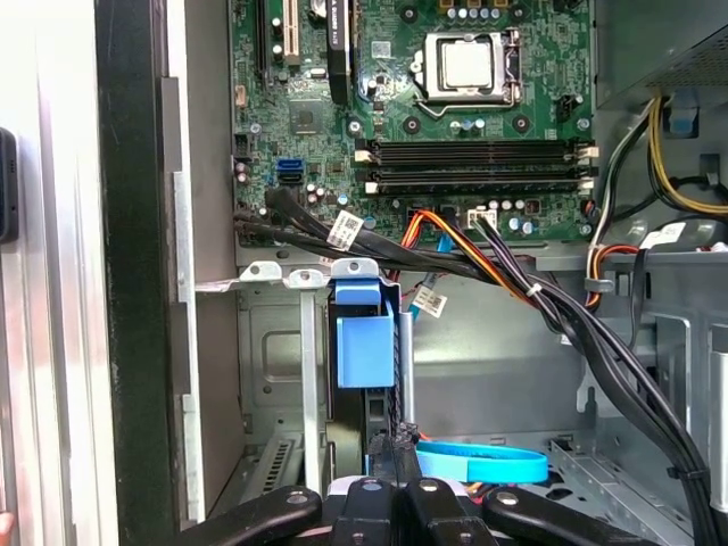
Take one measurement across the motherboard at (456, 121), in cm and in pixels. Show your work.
True size ≈ 24.4 cm
Endpoints: (234, 121), (590, 121)
Size in the image = 590 − 234 = 356 px
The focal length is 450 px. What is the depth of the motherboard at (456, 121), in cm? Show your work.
Distance from the camera = focal length × true size ÷ size in the image = 450 × 24.4 ÷ 356 = 30.8 cm
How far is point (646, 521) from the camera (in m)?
0.221
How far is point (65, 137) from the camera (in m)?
0.315
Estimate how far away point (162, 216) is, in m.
0.147
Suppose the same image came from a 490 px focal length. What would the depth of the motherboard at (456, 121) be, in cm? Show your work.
Distance from the camera = focal length × true size ÷ size in the image = 490 × 24.4 ÷ 356 = 33.6 cm
